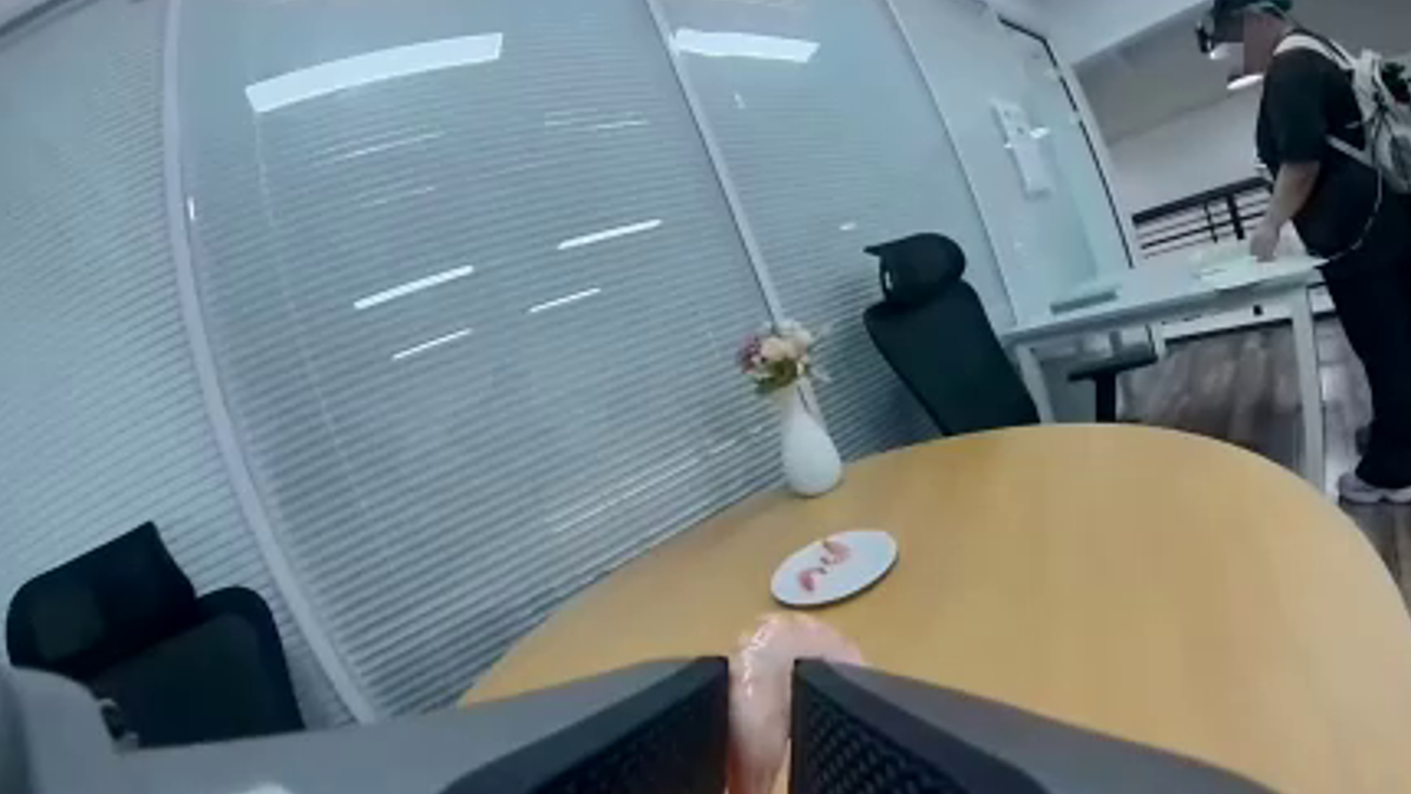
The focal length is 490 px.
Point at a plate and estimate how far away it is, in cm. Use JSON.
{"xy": [815, 575], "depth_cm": 56.3}
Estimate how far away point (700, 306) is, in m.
1.086
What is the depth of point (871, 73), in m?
1.482
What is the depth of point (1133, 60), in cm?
246.6
